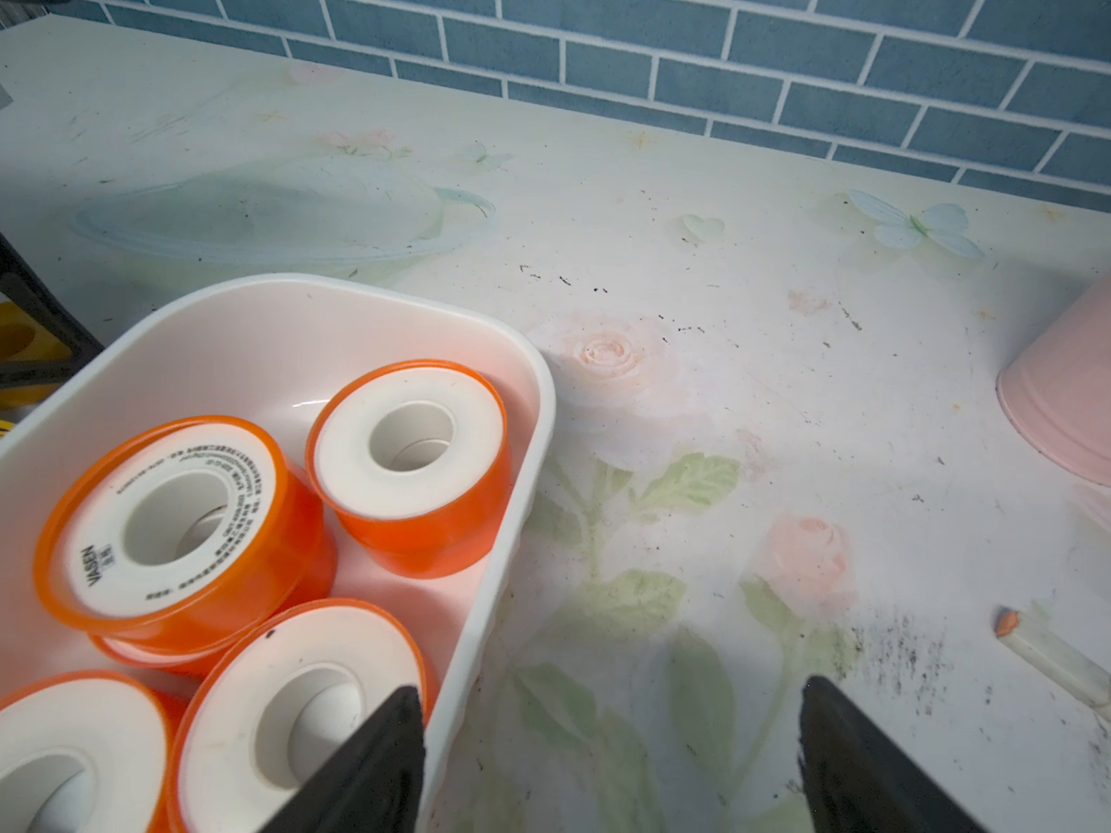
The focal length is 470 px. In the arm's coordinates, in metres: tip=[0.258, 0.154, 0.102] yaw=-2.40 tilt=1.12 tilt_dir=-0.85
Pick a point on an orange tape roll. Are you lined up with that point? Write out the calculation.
Orange tape roll: at (410, 435)
Spot straight below the gripper: (589, 753)
Offset right in the image ≈ -0.079 m
Offset up in the image ≈ 0.101 m
Image right, in the arm's axes = (cos(yaw), sin(yaw)) = (cos(-2.40), sin(-2.40)) = (-0.737, -0.675)
Image up, in the arm's axes = (-sin(yaw), cos(yaw)) = (0.675, -0.737)
Move = offset right · image right + offset up · image up = -0.079 · (-0.737, -0.675) + 0.101 · (0.675, -0.737) = (0.126, -0.021) m
New position = tip + move = (0.258, 0.154) + (0.126, -0.021) = (0.384, 0.133) m
Length of the move = √(0.126² + (-0.021)²) = 0.128 m
Lined up (within 0.02 m)? 0.128 ≥ 0.02, so no
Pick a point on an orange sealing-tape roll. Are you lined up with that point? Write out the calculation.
Orange sealing-tape roll: at (308, 675)
Spot straight below the gripper: (589, 753)
Offset right in the image ≈ -0.095 m
Offset up in the image ≈ 0.016 m
Image right, in the arm's axes = (cos(yaw), sin(yaw)) = (cos(-2.40), sin(-2.40)) = (-0.737, -0.675)
Image up, in the arm's axes = (-sin(yaw), cos(yaw)) = (0.675, -0.737)
Move = offset right · image right + offset up · image up = -0.095 · (-0.737, -0.675) + 0.016 · (0.675, -0.737) = (0.081, 0.052) m
New position = tip + move = (0.258, 0.154) + (0.081, 0.052) = (0.339, 0.206) m
Length of the move = √(0.081² + 0.052²) = 0.096 m
Lined up (within 0.02 m)? 0.096 ≥ 0.02, so no
